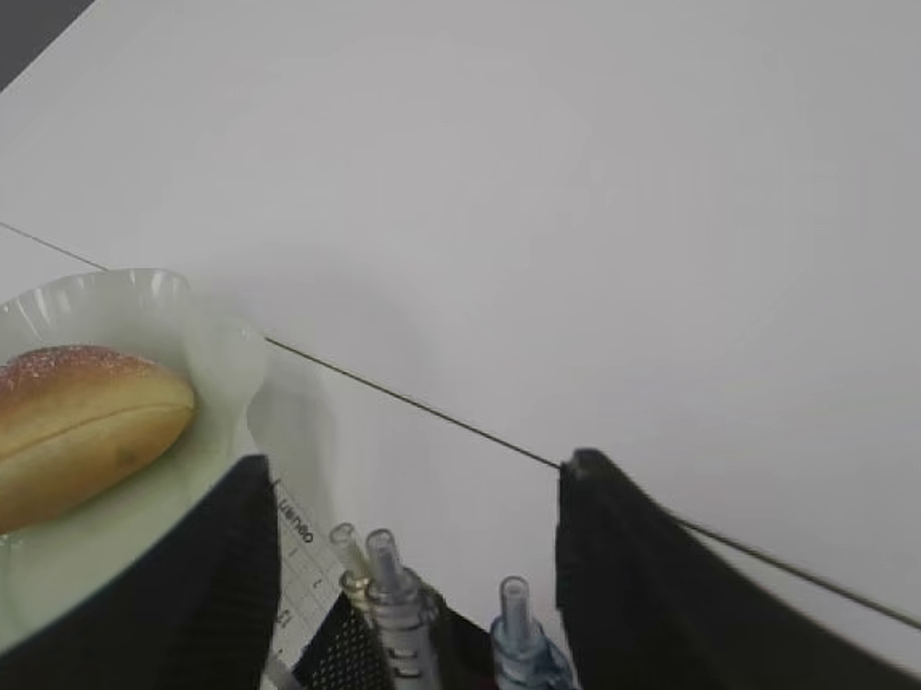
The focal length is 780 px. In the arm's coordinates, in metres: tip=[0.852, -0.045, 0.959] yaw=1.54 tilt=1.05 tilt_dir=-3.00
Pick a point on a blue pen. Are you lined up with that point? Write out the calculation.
Blue pen: at (533, 669)
Where the gripper would land if lowered vertically: (557, 674)
Offset right in the picture ~ 0.008 m (measured in the arm's xy plane; from this camera angle, the point appears left of the landing spot)
Offset up in the picture ~ -0.019 m
Picture right, in the arm's axes = (cos(yaw), sin(yaw)) = (cos(1.54), sin(1.54)) = (0.031, 1.000)
Picture up, in the arm's axes = (-sin(yaw), cos(yaw)) = (-1.000, 0.031)
Move = offset right * picture right + offset up * picture up = 0.008 * (0.031, 1.000) + (-0.019) * (-1.000, 0.031) = (0.019, 0.007) m
New position = tip + move = (0.852, -0.045) + (0.019, 0.007) = (0.871, -0.038) m
Length of the move = sqrt(0.019**2 + 0.007**2) = 0.02025 m
Lined up (within 0.02 m)? 0.02025 >= 0.02, so no
